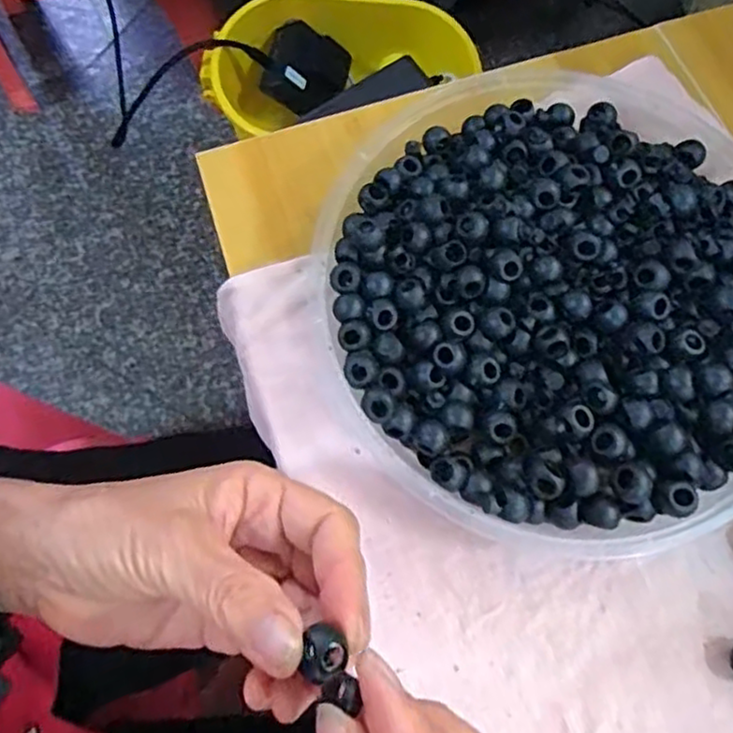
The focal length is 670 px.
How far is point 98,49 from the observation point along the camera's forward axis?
1.030 meters

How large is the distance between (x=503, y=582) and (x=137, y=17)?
3.433 ft

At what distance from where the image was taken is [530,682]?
0.987 ft

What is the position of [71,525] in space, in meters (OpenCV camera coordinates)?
(-0.104, 0.054, 0.250)

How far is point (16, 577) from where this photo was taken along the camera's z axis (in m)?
0.262

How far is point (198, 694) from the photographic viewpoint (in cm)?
48.5

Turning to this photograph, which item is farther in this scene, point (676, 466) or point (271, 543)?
point (676, 466)

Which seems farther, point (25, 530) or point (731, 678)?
point (731, 678)

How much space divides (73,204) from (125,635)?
0.812 metres

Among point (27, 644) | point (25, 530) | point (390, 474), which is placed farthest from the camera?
point (27, 644)

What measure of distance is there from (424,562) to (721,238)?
0.202 m

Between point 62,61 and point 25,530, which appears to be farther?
point 62,61

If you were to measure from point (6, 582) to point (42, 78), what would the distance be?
97.1cm

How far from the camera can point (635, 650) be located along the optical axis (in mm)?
303

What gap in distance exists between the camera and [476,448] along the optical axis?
1.031 feet

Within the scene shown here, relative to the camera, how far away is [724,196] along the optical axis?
0.317 metres

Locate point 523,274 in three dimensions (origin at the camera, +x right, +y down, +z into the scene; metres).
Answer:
(0.076, -0.046, 0.316)

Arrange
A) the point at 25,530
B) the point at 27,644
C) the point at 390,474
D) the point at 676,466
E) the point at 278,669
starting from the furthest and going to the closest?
the point at 27,644, the point at 390,474, the point at 676,466, the point at 25,530, the point at 278,669

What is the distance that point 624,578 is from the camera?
31.1 cm

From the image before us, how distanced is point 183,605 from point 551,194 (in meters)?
0.234

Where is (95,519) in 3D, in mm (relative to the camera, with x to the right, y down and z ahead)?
(-95, 51, 247)

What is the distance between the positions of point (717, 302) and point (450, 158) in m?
0.145

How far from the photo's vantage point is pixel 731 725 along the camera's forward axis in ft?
0.976
